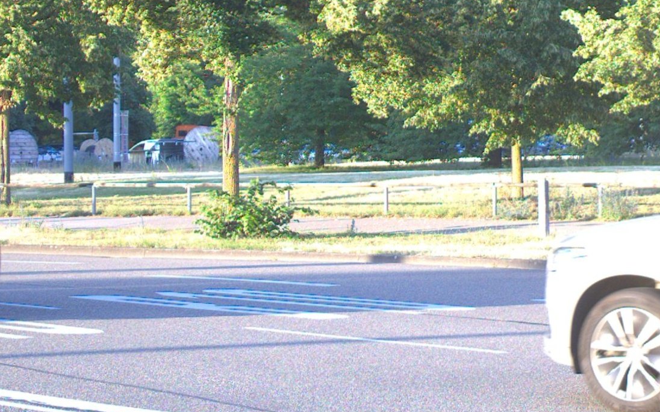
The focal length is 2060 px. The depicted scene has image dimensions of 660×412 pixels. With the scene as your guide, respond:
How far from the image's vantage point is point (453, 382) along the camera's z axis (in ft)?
44.4

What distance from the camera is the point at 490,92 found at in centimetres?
3843

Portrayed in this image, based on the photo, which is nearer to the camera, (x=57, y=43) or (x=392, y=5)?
(x=392, y=5)

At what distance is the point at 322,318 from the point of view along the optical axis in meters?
18.7

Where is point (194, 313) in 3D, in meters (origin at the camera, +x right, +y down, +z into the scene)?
(-1.26, 0.99, 19.18)

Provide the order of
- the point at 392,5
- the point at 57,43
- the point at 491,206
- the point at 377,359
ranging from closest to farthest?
the point at 377,359
the point at 392,5
the point at 491,206
the point at 57,43

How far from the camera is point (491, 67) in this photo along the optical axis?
41.3m

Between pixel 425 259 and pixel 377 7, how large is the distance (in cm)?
519

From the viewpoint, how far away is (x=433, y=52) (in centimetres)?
3412

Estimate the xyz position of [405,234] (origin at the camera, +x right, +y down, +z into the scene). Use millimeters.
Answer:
(1262, 467, 34310)

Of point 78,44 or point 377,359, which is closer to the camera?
point 377,359

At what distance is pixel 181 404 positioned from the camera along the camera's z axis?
12.3 meters

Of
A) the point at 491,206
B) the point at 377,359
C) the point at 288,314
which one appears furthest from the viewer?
the point at 491,206

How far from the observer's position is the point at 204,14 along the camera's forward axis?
34.3m

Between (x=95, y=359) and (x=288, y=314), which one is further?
(x=288, y=314)

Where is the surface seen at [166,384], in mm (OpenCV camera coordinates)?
(-1041, 1132, 13214)

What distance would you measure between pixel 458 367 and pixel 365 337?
2.37m

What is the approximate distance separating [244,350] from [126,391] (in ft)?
9.30

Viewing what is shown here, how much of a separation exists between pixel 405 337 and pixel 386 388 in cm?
374

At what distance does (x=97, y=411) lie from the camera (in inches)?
470

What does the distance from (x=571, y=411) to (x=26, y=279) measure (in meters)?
7.12

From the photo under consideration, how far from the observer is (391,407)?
12168 millimetres

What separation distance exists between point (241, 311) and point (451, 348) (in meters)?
3.95
